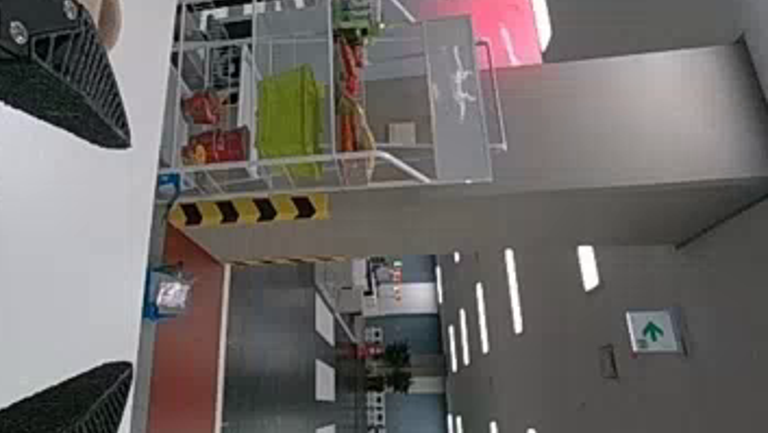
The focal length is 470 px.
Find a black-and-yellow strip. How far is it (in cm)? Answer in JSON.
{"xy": [279, 207], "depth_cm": 227.5}
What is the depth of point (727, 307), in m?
2.297
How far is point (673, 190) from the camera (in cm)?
201.6
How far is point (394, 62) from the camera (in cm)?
230.8
